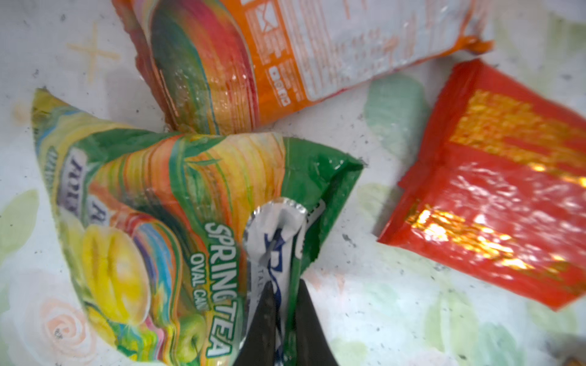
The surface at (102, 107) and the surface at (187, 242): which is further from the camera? the surface at (102, 107)
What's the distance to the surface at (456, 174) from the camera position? approx. 85 mm
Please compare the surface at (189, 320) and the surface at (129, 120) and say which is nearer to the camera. the surface at (189, 320)
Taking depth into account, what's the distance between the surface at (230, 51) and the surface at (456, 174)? approx. 102 mm
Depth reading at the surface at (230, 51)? approx. 79 mm
